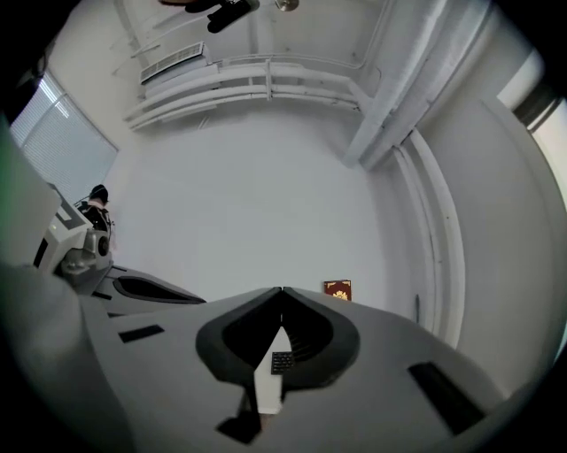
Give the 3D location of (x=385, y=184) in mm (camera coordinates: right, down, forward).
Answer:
(972, -378, 1073)

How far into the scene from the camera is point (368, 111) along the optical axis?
0.640 m

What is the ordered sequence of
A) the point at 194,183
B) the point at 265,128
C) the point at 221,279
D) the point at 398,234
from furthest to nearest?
1. the point at 265,128
2. the point at 194,183
3. the point at 398,234
4. the point at 221,279

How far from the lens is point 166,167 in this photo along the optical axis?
1125mm

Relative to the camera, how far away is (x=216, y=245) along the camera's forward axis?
35.27 inches

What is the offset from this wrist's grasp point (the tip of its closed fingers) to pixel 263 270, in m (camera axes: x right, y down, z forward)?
(-0.129, 0.255, 0.746)

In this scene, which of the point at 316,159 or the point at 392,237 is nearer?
the point at 392,237

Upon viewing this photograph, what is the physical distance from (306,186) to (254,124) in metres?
0.995

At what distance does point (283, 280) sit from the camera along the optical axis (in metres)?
0.836

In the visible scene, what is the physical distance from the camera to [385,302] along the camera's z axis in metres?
0.774

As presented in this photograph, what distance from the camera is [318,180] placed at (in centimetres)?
106.0

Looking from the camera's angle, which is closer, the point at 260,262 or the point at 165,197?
the point at 260,262

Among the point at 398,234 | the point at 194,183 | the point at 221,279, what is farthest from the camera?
the point at 194,183

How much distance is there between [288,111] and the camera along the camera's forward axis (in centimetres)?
137.1

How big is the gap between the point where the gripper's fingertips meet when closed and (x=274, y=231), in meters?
0.827

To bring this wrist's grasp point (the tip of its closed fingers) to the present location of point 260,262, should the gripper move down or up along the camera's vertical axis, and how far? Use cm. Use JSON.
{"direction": "down", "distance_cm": 20.5}

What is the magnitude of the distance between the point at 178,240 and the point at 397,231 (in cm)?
180.3

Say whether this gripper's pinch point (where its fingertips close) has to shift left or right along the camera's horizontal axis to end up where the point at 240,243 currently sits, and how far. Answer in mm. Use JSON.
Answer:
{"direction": "left", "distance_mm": 297}

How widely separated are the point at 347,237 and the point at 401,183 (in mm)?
784

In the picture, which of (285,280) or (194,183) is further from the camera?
(194,183)

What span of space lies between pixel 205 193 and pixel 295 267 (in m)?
0.931

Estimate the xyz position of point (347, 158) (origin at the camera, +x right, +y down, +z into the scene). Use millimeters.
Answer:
(562, -577, 1050)

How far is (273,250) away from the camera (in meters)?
0.891

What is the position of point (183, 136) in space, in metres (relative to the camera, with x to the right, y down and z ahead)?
(-1.262, -1.100, 1.270)

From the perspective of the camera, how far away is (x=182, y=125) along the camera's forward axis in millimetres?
1357

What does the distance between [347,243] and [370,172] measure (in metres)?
0.759

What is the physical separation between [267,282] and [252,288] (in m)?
0.103
